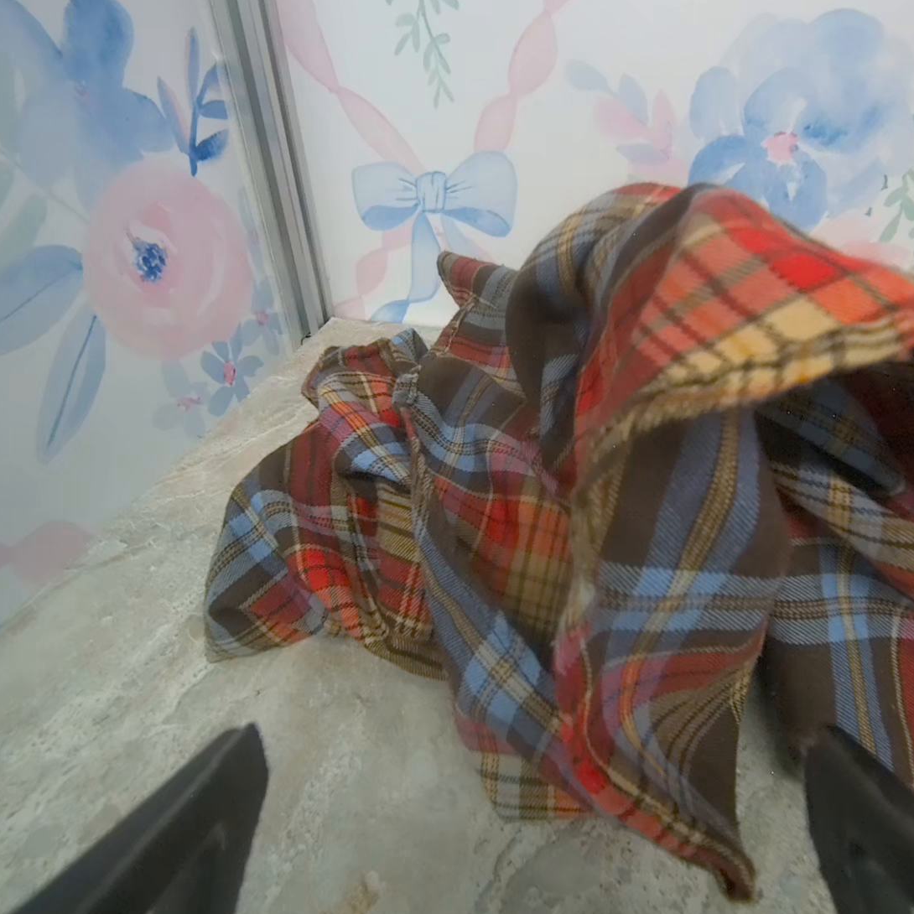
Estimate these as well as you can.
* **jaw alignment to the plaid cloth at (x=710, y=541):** 0.04 metres to the right, 0.02 metres up
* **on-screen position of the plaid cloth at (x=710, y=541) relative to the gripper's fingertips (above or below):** above
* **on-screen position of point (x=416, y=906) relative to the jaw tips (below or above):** below
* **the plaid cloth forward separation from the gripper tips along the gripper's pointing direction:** 0.03 metres
